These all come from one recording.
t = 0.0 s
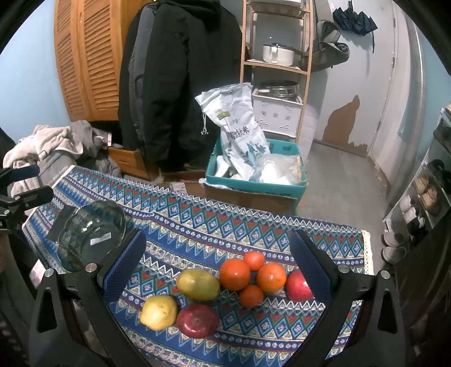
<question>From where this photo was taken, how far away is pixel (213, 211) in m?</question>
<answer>0.437 m.</answer>
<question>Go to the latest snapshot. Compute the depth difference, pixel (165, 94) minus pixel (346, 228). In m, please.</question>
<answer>0.173 m.</answer>
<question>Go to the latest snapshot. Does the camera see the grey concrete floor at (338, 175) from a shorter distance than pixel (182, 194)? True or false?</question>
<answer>False.</answer>
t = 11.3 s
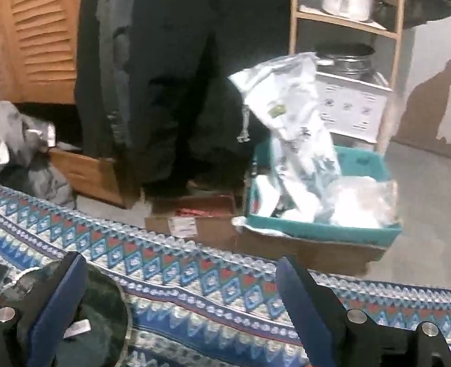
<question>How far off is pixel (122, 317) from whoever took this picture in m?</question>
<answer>0.333 m.</answer>
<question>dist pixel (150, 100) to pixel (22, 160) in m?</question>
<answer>0.582 m.</answer>
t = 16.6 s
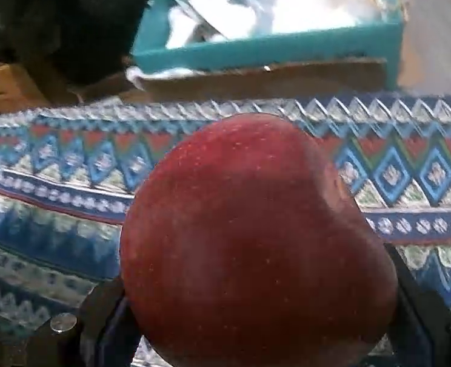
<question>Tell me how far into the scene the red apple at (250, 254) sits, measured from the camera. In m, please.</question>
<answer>0.065 m.</answer>
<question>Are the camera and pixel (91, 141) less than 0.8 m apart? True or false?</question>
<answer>True.</answer>
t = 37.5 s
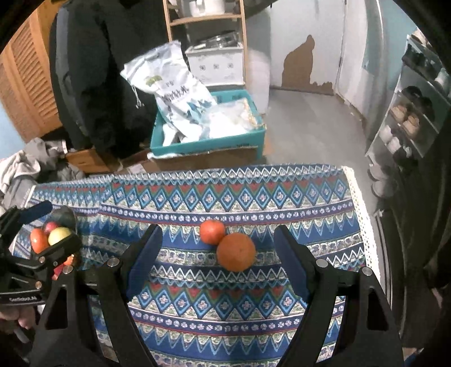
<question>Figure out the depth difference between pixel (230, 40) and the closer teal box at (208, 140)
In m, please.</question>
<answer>0.083 m.</answer>
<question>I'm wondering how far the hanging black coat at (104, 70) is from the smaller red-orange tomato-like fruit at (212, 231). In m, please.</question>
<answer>0.590 m.</answer>
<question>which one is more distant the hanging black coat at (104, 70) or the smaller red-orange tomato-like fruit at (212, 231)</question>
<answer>The hanging black coat.</answer>
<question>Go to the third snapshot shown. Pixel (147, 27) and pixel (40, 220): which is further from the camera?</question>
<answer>Pixel (147, 27).</answer>
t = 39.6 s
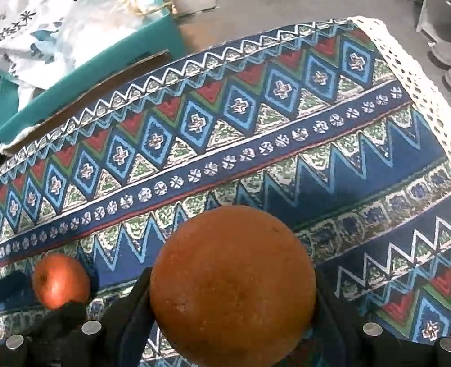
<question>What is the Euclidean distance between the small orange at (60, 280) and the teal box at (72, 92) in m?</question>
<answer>0.306 m.</answer>
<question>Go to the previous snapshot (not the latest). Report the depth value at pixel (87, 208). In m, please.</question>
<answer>0.374 m.</answer>
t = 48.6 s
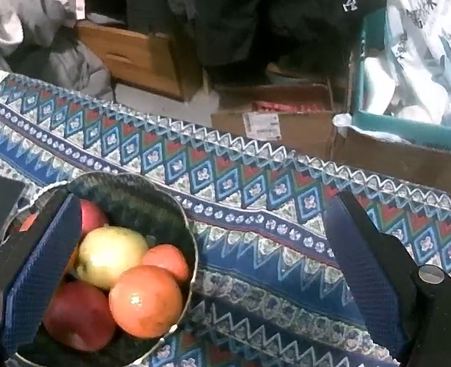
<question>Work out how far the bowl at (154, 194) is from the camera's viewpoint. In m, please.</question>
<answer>0.422 m.</answer>
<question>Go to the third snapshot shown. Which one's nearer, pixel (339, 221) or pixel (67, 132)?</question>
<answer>Pixel (339, 221).</answer>
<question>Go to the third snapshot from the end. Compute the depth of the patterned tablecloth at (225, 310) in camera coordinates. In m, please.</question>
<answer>0.231 m.</answer>
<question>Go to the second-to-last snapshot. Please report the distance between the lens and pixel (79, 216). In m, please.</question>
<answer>0.218 m.</answer>
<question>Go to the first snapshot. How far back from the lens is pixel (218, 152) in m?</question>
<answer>0.702 m.</answer>
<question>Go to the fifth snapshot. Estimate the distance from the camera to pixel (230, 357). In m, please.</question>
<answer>0.077 m.</answer>
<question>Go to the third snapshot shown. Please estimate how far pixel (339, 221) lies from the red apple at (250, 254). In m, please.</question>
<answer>0.020 m.</answer>
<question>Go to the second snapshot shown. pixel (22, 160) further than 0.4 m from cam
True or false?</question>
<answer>True.</answer>
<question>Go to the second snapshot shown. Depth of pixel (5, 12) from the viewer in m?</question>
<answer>0.582 m.</answer>
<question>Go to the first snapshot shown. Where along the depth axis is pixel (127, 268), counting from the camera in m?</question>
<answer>0.078 m.</answer>
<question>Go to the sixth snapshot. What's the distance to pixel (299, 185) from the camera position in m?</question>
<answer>0.412 m.</answer>
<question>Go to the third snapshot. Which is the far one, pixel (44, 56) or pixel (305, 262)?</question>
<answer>Pixel (44, 56).</answer>
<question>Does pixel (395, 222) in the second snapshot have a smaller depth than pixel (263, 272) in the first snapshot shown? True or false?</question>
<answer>False.</answer>
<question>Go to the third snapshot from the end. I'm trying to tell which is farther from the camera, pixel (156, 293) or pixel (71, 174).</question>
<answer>Pixel (71, 174).</answer>
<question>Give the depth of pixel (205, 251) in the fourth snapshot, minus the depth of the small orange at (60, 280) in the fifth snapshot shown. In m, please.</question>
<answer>0.140 m.</answer>
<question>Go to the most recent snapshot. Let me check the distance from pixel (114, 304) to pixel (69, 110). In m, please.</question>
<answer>0.347 m.</answer>
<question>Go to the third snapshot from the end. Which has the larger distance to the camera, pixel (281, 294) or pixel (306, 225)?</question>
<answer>Pixel (306, 225).</answer>
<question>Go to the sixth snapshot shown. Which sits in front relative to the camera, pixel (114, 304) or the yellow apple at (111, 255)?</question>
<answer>Pixel (114, 304).</answer>
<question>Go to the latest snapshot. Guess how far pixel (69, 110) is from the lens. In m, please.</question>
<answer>0.534 m.</answer>
